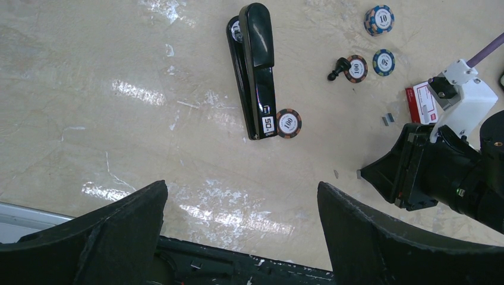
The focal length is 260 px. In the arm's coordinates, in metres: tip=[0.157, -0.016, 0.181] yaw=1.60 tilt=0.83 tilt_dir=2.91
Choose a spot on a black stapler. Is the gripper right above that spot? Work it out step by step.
Black stapler: pixel (249, 27)
Going straight down, the gripper lands at: (208, 157)
Error right in the picture ≈ 0.032 m
Error up in the picture ≈ 0.136 m
Picture right, in the arm's axes = (cos(yaw), sin(yaw)) = (cos(1.60), sin(1.60)) = (-0.029, 1.000)
Picture up, in the arm's axes = (-sin(yaw), cos(yaw)) = (-1.000, -0.029)
Move = error right · picture right + error up · picture up = 0.032 · (-0.029, 1.000) + 0.136 · (-1.000, -0.029) = (-0.137, 0.028) m
Target = tip + move = (0.157, -0.016) + (-0.137, 0.028) = (0.020, 0.012) m
Distance to move = √((-0.137)² + 0.028²) = 0.140 m
Lined up (within 0.02 m)? 0.140 ≥ 0.02, so no
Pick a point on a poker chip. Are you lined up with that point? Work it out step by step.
Poker chip: pixel (289, 122)
Going straight down, the gripper lands at: (208, 157)
Error right in the picture ≈ 0.107 m
Error up in the picture ≈ 0.046 m
Picture right, in the arm's axes = (cos(yaw), sin(yaw)) = (cos(1.60), sin(1.60)) = (-0.029, 1.000)
Picture up, in the arm's axes = (-sin(yaw), cos(yaw)) = (-1.000, -0.029)
Move = error right · picture right + error up · picture up = 0.107 · (-0.029, 1.000) + 0.046 · (-1.000, -0.029) = (-0.049, 0.106) m
Target = tip + move = (0.157, -0.016) + (-0.049, 0.106) = (0.108, 0.090) m
Distance to move = √((-0.049)² + 0.106²) = 0.117 m
Lined up (within 0.02 m)? 0.117 ≥ 0.02, so no
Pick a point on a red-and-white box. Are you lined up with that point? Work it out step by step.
Red-and-white box: pixel (422, 107)
Going straight down, the gripper lands at: (208, 157)
Error right in the picture ≈ 0.326 m
Error up in the picture ≈ 0.074 m
Picture right, in the arm's axes = (cos(yaw), sin(yaw)) = (cos(1.60), sin(1.60)) = (-0.029, 1.000)
Picture up, in the arm's axes = (-sin(yaw), cos(yaw)) = (-1.000, -0.029)
Move = error right · picture right + error up · picture up = 0.326 · (-0.029, 1.000) + 0.074 · (-1.000, -0.029) = (-0.083, 0.324) m
Target = tip + move = (0.157, -0.016) + (-0.083, 0.324) = (0.074, 0.308) m
Distance to move = √((-0.083)² + 0.324²) = 0.334 m
Lined up (within 0.02 m)? 0.334 ≥ 0.02, so no
